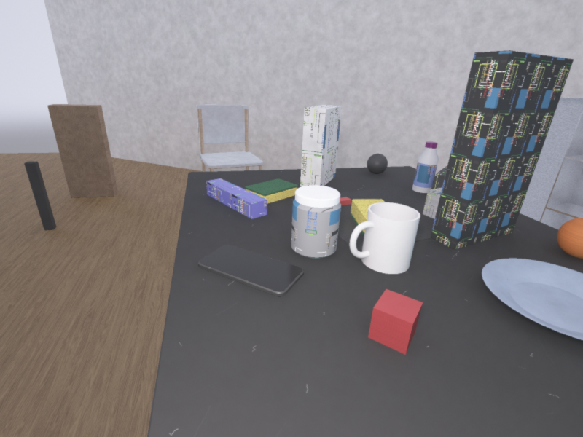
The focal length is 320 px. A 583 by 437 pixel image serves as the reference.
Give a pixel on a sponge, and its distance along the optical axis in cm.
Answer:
(273, 189), 76.8 cm

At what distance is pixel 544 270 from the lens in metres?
0.494

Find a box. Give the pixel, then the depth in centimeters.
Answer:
(320,144), 82.3 centimeters

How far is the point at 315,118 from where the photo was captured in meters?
0.803

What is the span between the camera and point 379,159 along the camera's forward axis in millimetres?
1004

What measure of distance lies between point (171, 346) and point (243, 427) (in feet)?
0.411

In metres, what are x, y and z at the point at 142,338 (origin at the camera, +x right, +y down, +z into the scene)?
(-0.647, 0.520, 1.371)

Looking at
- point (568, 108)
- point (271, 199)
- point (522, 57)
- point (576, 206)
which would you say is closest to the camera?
point (522, 57)

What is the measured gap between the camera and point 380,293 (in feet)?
1.472

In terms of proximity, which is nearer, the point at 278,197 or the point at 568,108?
the point at 278,197

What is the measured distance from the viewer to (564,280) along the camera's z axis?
1.566 feet

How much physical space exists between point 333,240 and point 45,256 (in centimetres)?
214.3

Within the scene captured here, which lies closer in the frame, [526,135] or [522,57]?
[522,57]

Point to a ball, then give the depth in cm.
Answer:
[377, 163], 100.5 cm

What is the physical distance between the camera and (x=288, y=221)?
0.667 meters

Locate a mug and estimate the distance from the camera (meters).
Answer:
(387, 237), 0.473 meters

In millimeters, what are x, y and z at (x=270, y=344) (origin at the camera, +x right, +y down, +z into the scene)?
(-24, 141, 354)

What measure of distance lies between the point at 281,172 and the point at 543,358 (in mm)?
800

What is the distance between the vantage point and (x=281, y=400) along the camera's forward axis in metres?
0.292

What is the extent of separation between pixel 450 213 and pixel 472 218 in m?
0.038

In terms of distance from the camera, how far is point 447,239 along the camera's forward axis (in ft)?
1.920
